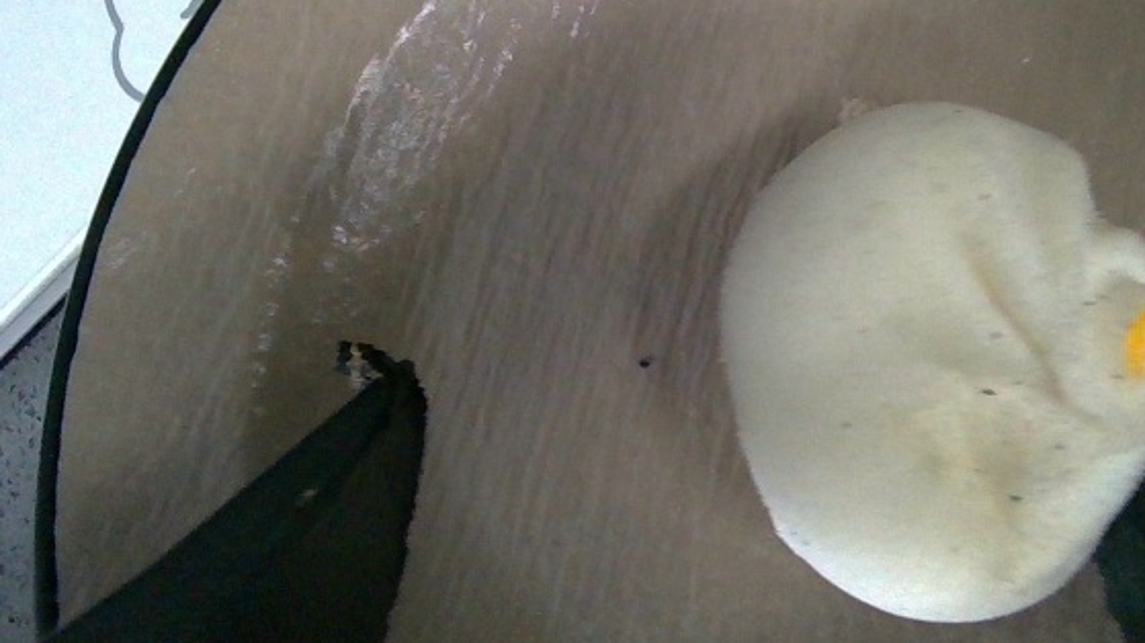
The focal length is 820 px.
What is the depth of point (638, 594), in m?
0.121
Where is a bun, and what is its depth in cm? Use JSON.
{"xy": [945, 357], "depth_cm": 7.7}
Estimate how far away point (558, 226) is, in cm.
14.2
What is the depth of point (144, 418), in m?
0.129
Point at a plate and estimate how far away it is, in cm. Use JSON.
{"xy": [511, 121], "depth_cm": 14.8}
